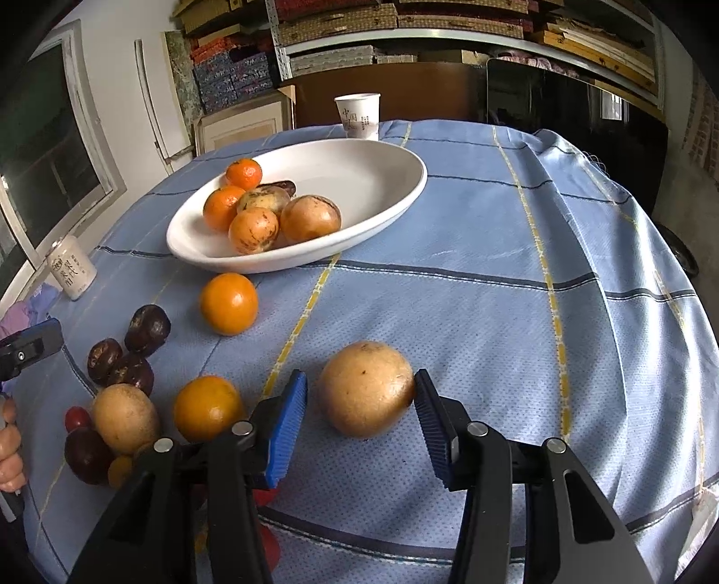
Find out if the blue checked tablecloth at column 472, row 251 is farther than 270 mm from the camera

no

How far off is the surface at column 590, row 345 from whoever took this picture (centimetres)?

11.9 cm

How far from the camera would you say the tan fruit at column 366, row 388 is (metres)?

0.107 m

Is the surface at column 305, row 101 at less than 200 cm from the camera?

yes

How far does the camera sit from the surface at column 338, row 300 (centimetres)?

17.5 cm

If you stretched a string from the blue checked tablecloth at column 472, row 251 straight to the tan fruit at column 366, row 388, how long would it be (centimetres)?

13.9 cm

